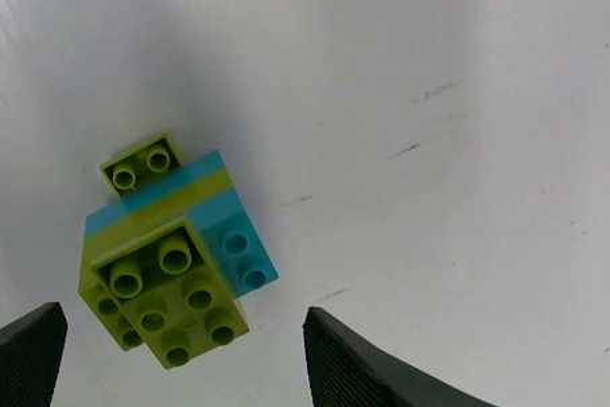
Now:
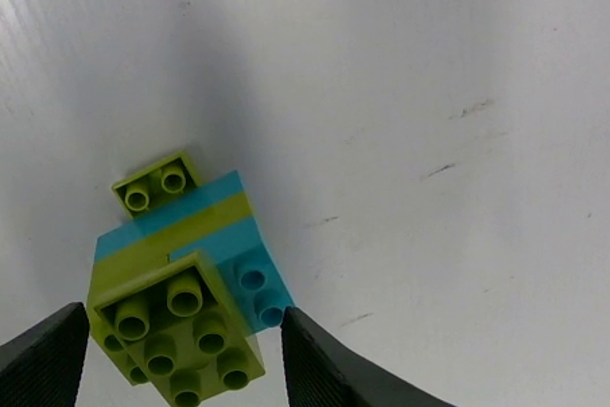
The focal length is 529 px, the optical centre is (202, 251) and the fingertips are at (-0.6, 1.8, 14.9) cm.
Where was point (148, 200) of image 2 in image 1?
[135, 179]
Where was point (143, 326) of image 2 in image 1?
[136, 284]
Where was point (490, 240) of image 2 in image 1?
[455, 216]
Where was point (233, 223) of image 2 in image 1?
[216, 194]
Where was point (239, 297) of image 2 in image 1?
[223, 262]
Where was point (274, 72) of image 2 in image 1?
[249, 59]
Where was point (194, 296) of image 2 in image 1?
[184, 254]
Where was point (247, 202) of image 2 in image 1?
[228, 176]
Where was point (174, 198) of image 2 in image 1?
[159, 177]
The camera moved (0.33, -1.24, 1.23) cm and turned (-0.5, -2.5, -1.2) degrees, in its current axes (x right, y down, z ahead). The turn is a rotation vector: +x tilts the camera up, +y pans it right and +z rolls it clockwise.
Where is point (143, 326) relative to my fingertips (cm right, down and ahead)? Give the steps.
Same point in image 1: (136, 284)
Lens distortion: small
With the camera's turn undone = (136, 284) rotated by (0.5, 2.5, 1.2) degrees = (159, 278)
Disparity in y = 278 - 326 = -48 px
Pixels from centre = 278 - 251 = 27 px
Depth = (focal length * move down - pixels from centre * move ahead) / disparity = (529 * (-1.24) - 27 * 1.23) / (-48) = (-655.96 - 33.21) / (-48) = -689.17 / (-48) = 14.4 cm
Right of the camera = (x - centre x) * depth / focal length = (143 - 202) * 14.4 / 529 = -1.6 cm
Down from the camera = (y - centre y) * depth / focal length = (326 - 251) * 14.4 / 529 = 2.0 cm
Offset = (right, down, depth) - fingertips = (-1.6, 2.0, 14.4) - (-0.6, 1.8, 14.9) = (-1.0, 0.2, -0.5) cm
Would the fingertips close on that exact spot? yes
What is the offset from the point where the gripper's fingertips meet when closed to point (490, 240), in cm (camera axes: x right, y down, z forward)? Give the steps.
Same point in image 1: (455, 216)
Lens distortion: small
With the camera's turn undone = (455, 216) rotated by (0.5, 2.5, 1.2) degrees = (485, 216)
Disparity in y = 216 - 240 = -24 px
Pixels from centre = 216 - 251 = -35 px
Depth = (focal length * move down - pixels from centre * move ahead) / disparity = (529 * (-1.24) - (-35) * 1.23) / (-24) = (-655.96 - (-43.05)) / (-24) = -612.91 / (-24) = 25.5 cm
Right of the camera = (x - centre x) * depth / focal length = (490 - 202) * 25.5 / 529 = 13.9 cm
Down from the camera = (y - centre y) * depth / focal length = (240 - 251) * 25.5 / 529 = -0.5 cm
Offset = (right, down, depth) - fingertips = (13.9, -0.5, 25.5) - (-0.6, 1.8, 14.9) = (14.5, -2.3, 10.6) cm
Would the fingertips close on that exact spot? no
